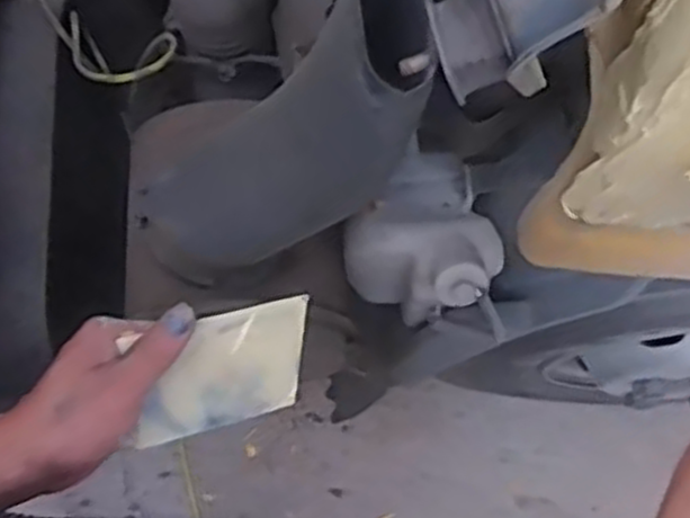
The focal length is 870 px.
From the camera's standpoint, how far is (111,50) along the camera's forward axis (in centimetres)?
127.6

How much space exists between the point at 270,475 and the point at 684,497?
1.226 meters

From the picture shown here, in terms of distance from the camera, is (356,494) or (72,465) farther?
(356,494)

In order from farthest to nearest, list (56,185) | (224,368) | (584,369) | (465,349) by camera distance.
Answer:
(584,369), (56,185), (465,349), (224,368)

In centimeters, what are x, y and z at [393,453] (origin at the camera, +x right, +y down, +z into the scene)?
(8.3, 33.3, 150.1)

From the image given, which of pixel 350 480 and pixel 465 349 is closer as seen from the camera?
pixel 465 349

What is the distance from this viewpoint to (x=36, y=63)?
1.011 metres

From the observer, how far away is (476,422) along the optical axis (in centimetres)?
151.1

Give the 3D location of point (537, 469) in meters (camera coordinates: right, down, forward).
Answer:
(0.325, 0.355, 1.487)

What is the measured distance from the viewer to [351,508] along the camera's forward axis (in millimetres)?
1471

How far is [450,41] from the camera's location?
390 millimetres

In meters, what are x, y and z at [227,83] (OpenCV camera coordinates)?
(-0.143, -0.214, 1.062)

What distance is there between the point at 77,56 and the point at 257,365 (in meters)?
0.587

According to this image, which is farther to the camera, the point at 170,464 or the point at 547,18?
the point at 170,464

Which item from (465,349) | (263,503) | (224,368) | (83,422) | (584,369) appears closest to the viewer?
(83,422)

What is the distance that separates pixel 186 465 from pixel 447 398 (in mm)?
467

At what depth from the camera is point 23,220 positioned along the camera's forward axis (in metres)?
0.943

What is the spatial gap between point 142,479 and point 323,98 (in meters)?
0.960

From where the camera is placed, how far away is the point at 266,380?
22.67 inches

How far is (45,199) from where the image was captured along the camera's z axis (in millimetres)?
961

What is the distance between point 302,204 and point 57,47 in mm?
423

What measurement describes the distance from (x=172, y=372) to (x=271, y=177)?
0.300 m

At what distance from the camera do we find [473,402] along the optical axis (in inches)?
59.80
